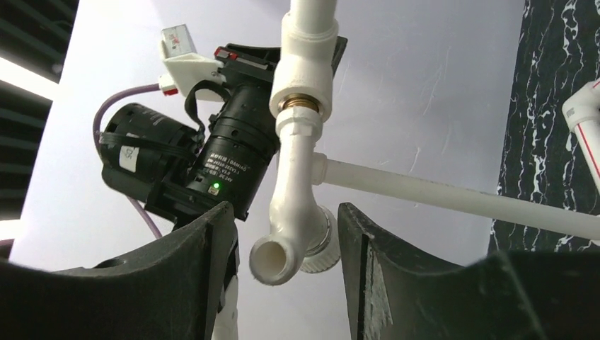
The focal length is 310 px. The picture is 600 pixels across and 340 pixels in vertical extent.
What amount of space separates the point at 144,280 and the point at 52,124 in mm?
790

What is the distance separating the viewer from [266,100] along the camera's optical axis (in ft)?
0.85

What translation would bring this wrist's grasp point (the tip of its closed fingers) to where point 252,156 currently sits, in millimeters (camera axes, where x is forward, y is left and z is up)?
(98, 31, 31)

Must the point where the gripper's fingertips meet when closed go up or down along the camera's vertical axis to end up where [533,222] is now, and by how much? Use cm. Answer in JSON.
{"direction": "down", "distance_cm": 3.3}

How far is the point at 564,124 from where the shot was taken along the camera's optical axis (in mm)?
451

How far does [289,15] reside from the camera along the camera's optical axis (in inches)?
6.83

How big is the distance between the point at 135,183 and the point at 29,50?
2.15 metres

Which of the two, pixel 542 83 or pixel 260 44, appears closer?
pixel 542 83

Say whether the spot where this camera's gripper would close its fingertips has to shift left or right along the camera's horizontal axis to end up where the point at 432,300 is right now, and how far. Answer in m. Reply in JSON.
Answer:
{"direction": "right", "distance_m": 0.029}

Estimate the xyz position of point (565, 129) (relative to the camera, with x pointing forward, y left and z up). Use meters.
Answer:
(0.447, -0.391, 0.064)

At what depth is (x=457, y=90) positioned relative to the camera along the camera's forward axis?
0.66 m

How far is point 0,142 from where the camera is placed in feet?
5.55

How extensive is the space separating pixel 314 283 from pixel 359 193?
0.21 metres

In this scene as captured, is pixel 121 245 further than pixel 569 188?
Yes

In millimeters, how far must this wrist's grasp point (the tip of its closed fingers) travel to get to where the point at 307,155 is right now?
31

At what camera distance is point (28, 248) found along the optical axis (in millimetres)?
637

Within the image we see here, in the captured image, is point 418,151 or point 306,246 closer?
point 306,246

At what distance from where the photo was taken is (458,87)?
0.66 metres

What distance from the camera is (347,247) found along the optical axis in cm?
11.9

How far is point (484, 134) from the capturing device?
0.65 metres

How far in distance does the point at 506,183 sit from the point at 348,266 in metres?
0.57

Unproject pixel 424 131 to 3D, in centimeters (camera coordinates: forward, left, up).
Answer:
(65.1, -26.5, 8.9)

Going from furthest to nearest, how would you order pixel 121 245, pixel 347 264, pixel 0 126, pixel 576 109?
pixel 0 126
pixel 121 245
pixel 576 109
pixel 347 264

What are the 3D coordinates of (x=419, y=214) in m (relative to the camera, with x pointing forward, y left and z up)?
(0.641, -0.248, -0.087)

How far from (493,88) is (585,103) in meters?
0.29

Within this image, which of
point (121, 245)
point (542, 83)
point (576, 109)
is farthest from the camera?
point (121, 245)

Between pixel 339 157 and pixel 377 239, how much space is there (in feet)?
1.82
